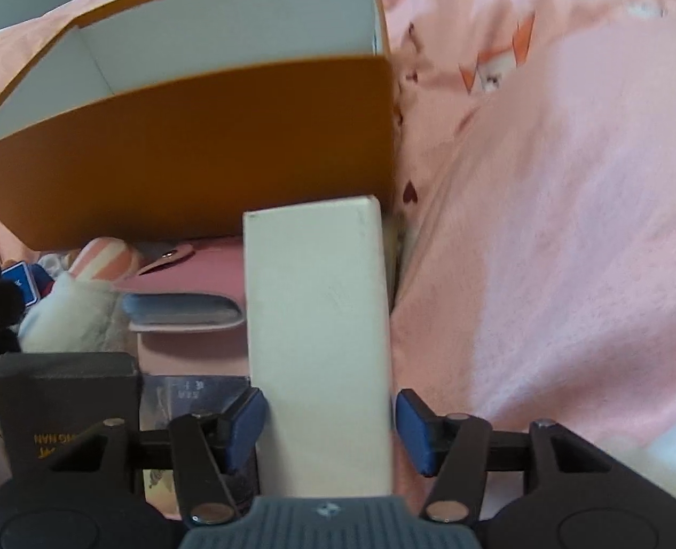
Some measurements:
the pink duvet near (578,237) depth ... 128 mm
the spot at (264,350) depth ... 132 mm
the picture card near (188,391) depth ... 163 mm
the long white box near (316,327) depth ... 132 mm
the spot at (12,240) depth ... 281 mm
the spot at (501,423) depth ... 138 mm
